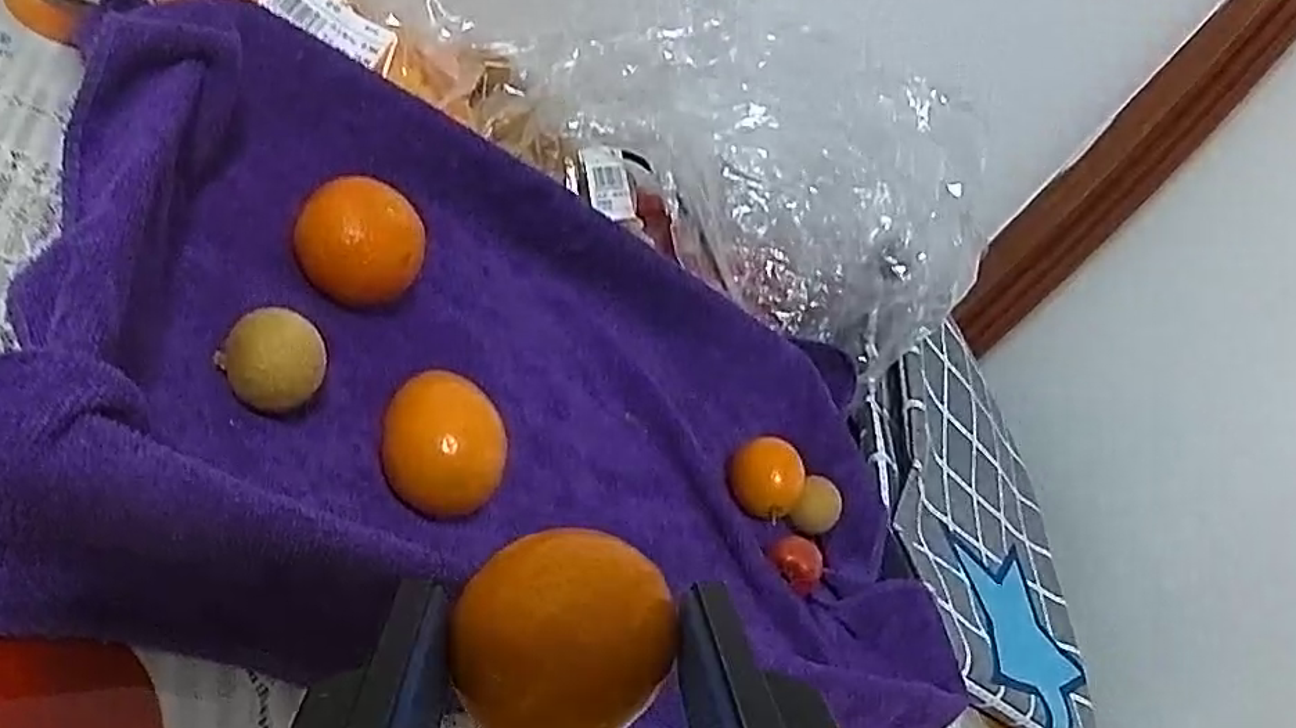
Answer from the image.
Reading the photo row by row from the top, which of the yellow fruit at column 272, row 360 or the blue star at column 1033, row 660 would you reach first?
The yellow fruit

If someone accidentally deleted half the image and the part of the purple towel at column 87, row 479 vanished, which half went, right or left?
Left

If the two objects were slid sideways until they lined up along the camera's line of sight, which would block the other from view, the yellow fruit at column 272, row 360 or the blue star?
The yellow fruit

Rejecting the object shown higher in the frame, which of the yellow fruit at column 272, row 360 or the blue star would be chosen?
The blue star

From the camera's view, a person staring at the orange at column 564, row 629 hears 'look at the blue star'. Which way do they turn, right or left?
Right

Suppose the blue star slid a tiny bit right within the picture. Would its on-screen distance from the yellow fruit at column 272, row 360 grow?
Yes

